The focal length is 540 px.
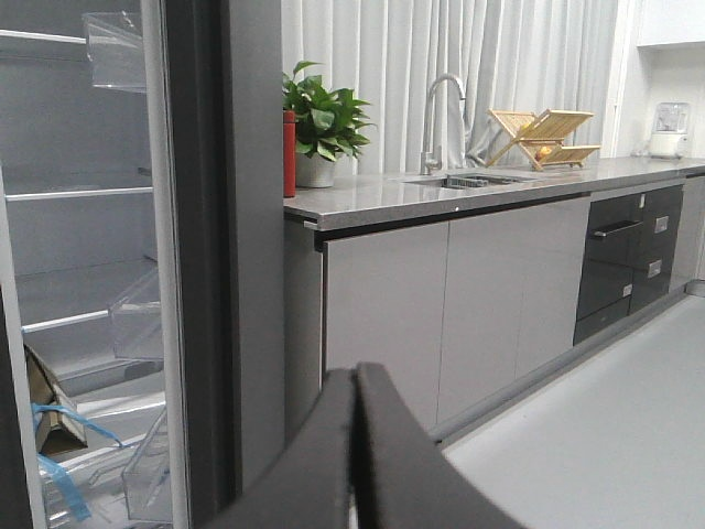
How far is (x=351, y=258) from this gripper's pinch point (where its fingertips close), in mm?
1088

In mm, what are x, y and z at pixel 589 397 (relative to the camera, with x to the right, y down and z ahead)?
(957, 592, 2231)

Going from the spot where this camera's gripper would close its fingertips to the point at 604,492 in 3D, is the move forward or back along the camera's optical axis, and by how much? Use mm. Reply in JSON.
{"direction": "forward", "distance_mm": 1589}

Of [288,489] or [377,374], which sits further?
[377,374]

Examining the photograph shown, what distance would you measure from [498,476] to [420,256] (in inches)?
30.14

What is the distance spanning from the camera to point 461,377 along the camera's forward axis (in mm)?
1599

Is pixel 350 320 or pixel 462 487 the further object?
pixel 350 320

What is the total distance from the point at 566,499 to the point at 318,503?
1880mm

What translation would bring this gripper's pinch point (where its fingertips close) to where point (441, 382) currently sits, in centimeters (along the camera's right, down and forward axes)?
(23.8, 33.6, 141.1)

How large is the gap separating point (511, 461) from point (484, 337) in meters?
0.413

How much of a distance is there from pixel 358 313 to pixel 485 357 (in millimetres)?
651

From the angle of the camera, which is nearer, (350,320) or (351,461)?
(351,461)

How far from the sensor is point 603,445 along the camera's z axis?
1932 mm

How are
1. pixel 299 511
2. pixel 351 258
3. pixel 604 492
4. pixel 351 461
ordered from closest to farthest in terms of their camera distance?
pixel 299 511 → pixel 351 461 → pixel 351 258 → pixel 604 492

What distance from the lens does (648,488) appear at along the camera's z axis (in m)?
1.723

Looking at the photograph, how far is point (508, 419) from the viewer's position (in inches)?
75.06

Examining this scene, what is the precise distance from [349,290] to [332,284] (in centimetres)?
5.8

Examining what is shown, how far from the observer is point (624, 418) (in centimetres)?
210.3

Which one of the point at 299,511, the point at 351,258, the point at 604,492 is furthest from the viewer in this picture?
the point at 604,492

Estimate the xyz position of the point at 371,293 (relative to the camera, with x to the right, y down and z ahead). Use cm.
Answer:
(3.5, 9.5, 125.8)

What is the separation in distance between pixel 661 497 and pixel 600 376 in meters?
0.758

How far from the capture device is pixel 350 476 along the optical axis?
84mm

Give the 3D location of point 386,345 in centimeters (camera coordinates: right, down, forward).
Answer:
(7.1, 22.4, 130.7)

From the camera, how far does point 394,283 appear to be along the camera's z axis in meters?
1.322

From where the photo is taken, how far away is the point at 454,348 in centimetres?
155.4

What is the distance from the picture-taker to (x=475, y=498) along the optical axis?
0.069m
